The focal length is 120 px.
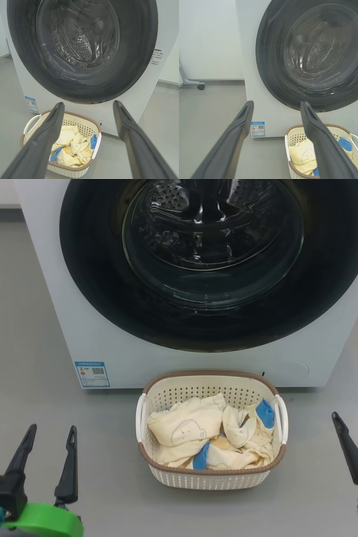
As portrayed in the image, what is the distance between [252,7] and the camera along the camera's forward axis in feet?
1.16

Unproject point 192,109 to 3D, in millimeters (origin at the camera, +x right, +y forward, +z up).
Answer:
(-556, 927, -145)

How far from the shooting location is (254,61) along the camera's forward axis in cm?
43.5

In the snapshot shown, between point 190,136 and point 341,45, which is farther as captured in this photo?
point 190,136

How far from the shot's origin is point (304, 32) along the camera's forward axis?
421 millimetres

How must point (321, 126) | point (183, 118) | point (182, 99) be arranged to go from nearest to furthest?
1. point (321, 126)
2. point (183, 118)
3. point (182, 99)

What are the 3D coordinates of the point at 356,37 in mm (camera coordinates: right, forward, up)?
(316, 409, 186)

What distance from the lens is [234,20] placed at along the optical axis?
93.8 cm

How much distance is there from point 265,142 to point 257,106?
0.768ft

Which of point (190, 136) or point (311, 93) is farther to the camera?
point (190, 136)

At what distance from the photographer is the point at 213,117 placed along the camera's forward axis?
830mm

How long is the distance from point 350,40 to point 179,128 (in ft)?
3.27

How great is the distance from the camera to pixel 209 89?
1.18m

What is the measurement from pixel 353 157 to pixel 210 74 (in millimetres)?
1216

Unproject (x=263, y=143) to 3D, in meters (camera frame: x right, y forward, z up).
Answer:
(-0.027, 0.642, -0.279)

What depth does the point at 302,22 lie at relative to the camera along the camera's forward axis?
0.39 meters

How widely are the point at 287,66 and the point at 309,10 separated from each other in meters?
0.20

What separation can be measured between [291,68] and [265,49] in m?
0.14

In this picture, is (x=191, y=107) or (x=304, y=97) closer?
(x=304, y=97)

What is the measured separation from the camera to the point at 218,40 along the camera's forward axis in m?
1.02

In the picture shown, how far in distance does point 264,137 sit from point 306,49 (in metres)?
0.49

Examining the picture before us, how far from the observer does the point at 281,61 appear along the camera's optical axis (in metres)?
0.44

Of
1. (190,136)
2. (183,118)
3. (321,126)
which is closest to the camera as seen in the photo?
(321,126)
